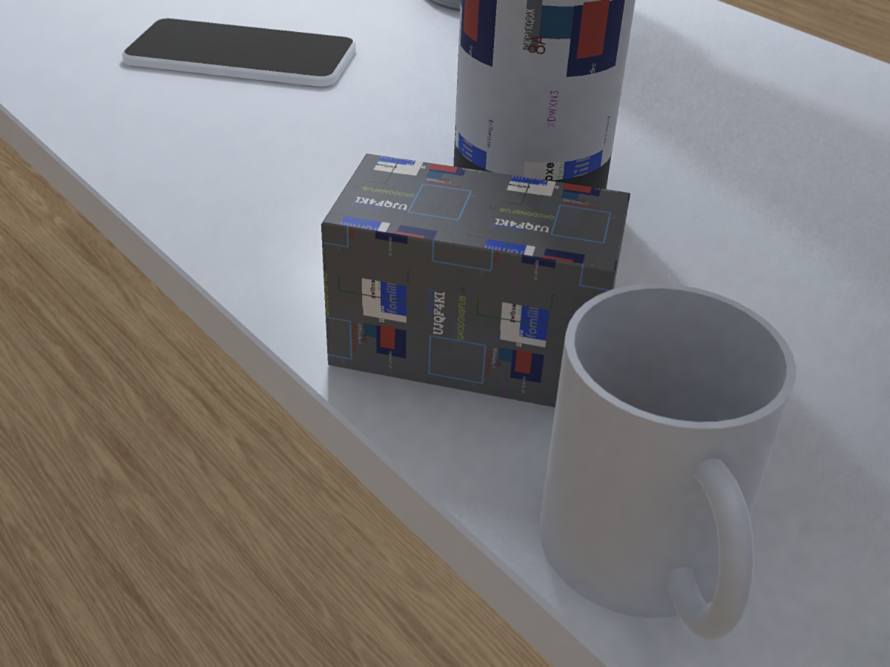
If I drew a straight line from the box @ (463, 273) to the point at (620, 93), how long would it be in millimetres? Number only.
174

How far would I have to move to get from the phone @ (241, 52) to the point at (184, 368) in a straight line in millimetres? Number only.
874

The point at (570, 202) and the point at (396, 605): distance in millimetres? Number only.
857

